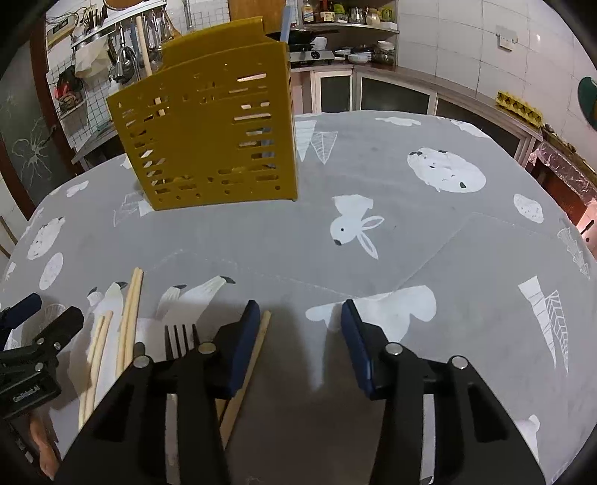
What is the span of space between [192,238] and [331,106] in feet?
4.359

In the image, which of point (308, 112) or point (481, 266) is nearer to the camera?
point (481, 266)

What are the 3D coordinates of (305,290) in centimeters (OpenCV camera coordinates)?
(0.4, 2.7, 13.7)

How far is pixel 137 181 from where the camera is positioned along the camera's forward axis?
243mm

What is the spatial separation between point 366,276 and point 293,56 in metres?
1.257

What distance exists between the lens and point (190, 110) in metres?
0.133

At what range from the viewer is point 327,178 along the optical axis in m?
0.208

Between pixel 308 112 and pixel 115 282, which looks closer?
pixel 115 282

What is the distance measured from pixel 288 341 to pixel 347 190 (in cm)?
13.6

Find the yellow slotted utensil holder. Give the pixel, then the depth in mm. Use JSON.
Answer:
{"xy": [216, 137], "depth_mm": 152}

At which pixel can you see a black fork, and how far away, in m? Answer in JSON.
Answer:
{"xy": [185, 340], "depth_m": 0.117}

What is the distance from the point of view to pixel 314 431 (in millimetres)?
84

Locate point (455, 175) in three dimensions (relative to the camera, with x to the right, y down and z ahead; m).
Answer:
(0.176, -0.079, 0.209)

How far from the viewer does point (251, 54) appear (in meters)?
0.107

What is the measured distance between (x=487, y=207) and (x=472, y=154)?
134 millimetres

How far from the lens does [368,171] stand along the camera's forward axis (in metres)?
0.213

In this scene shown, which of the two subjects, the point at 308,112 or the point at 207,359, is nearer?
the point at 207,359

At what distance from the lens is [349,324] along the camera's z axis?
3.95 inches

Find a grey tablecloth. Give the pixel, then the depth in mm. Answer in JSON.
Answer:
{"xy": [428, 231], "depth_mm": 159}

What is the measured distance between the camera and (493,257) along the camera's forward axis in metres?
0.137
